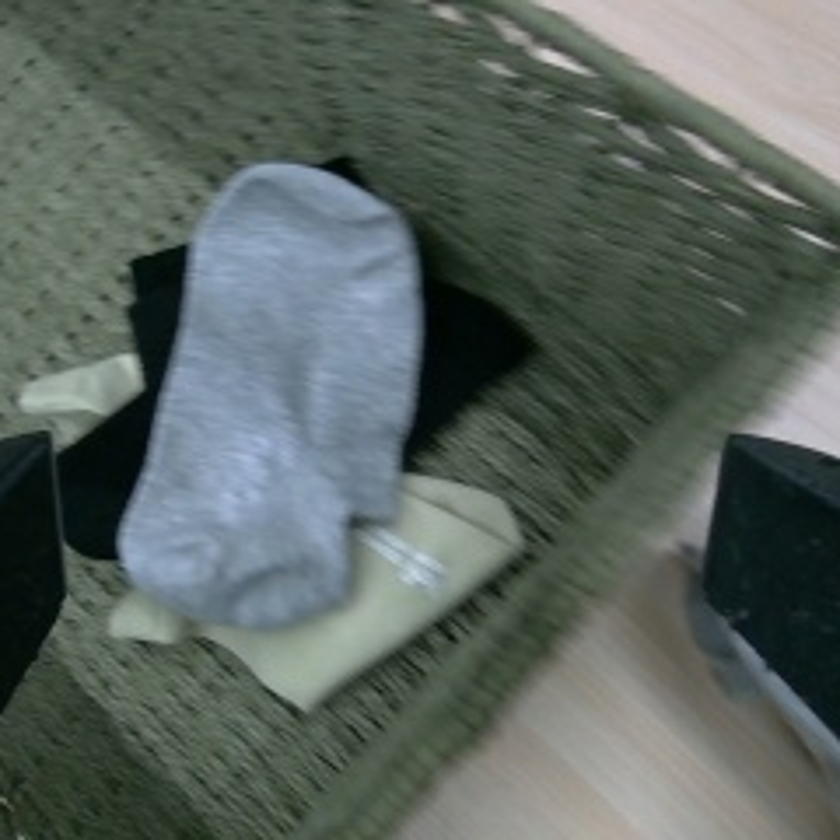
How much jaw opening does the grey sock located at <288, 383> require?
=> around 7.6 cm
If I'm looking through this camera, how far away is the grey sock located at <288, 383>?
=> around 22.7 cm
